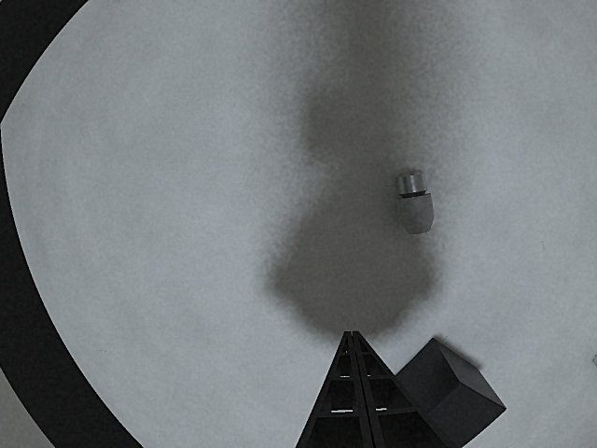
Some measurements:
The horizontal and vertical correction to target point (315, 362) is 2.2 cm to the left and 3.6 cm down.
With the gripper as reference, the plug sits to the right.
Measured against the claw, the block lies right.
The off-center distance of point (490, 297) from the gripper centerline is 9.9 cm to the right.
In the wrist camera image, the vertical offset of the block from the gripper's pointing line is 2.8 cm down.
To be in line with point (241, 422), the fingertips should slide 8.8 cm to the left.
